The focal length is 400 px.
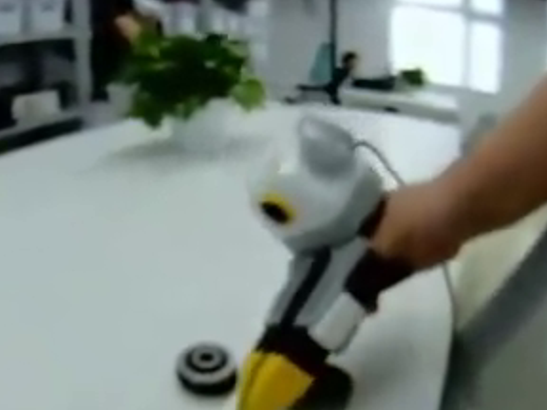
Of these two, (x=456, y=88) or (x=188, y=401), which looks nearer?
(x=188, y=401)

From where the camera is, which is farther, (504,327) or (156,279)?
(156,279)

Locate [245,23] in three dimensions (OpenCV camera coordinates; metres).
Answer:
(-0.225, -1.975, 4.069)

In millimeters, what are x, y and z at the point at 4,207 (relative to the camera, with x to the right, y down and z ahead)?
(-464, -11, 594)

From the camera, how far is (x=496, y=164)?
240 mm

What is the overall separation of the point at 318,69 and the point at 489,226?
79.62 inches

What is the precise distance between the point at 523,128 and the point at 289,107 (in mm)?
1666

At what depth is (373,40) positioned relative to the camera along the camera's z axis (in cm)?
479.4

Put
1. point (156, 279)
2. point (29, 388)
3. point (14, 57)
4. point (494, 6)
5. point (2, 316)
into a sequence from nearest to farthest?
1. point (29, 388)
2. point (2, 316)
3. point (156, 279)
4. point (14, 57)
5. point (494, 6)

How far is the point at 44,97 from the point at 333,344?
261.9cm

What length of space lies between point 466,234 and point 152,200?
49.3 cm

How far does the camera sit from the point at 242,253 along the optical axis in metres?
0.464

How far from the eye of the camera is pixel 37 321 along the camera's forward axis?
315 mm

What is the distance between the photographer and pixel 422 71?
13.274 feet

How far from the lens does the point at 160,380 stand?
0.267 meters

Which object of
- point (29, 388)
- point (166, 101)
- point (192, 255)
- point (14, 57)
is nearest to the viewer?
point (29, 388)

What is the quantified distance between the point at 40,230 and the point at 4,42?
1.886m

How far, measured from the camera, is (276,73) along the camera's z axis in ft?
16.930

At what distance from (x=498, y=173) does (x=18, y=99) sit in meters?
2.556

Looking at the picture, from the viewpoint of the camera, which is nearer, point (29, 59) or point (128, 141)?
point (128, 141)

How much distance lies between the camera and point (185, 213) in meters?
0.572

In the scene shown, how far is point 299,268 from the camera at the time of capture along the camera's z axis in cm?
29.1

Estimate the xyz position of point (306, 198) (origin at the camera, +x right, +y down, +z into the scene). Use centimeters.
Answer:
(2.0, -0.4, 24.6)
